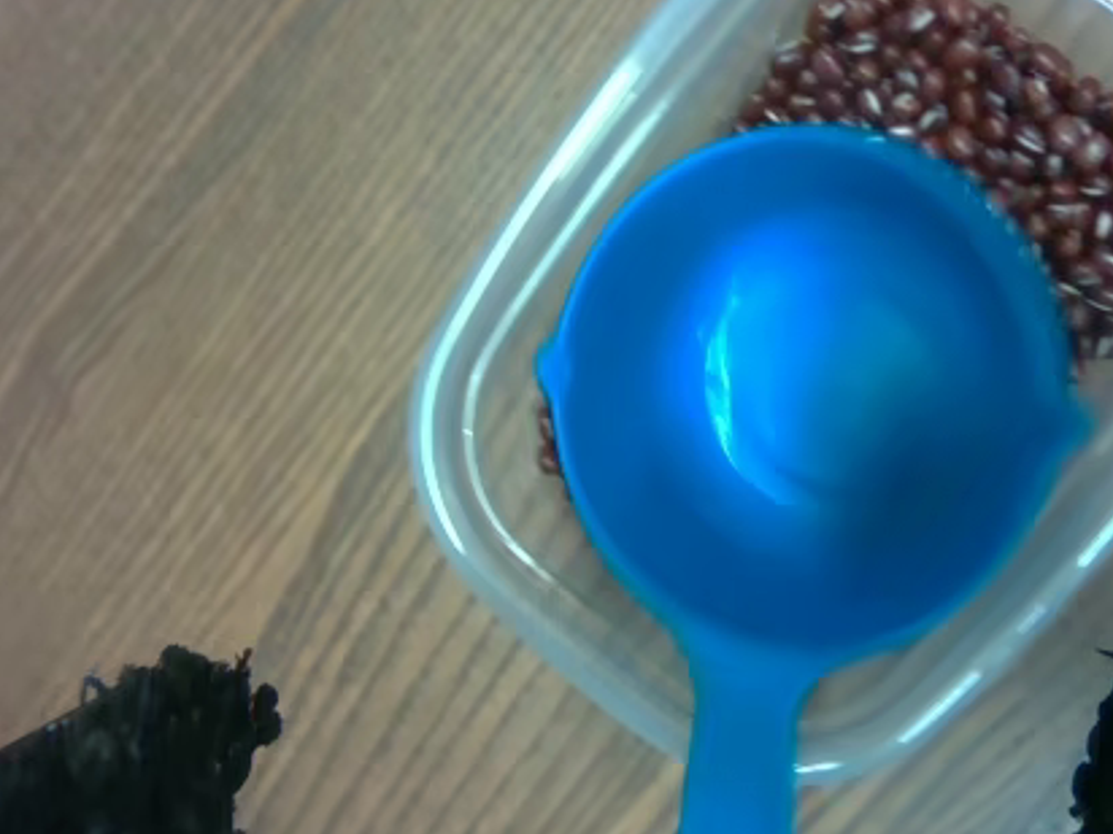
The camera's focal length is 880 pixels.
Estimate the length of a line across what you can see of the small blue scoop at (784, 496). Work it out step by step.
Physical span ≈ 8.3 cm
Opposite edges: (599, 548), (1083, 413)
Span in pixels = √((1083 - 599)² + (548 - 413)²) = 502 px
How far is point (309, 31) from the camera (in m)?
0.244
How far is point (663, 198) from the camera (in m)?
0.154
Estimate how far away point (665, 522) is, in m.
0.158
